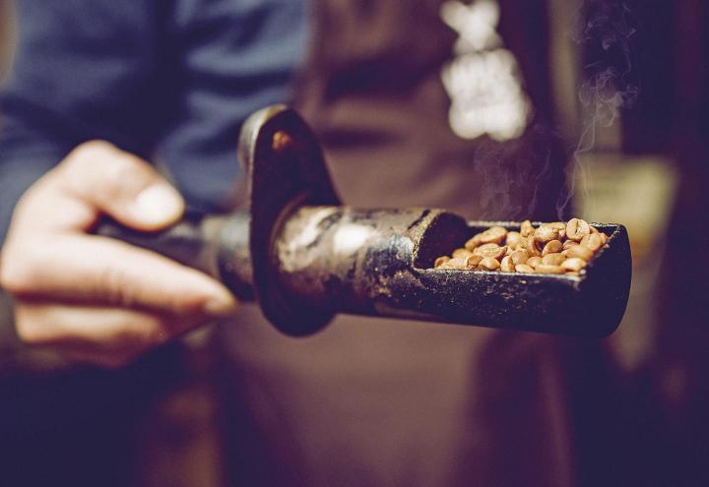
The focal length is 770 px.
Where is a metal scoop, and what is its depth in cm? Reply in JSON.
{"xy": [372, 255], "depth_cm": 27.5}
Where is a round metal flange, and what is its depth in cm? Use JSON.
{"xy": [277, 198], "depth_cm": 30.7}
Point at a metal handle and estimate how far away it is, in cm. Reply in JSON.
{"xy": [198, 247], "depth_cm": 34.8}
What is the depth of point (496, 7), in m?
0.492
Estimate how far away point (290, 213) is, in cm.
31.2
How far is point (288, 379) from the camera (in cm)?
47.2
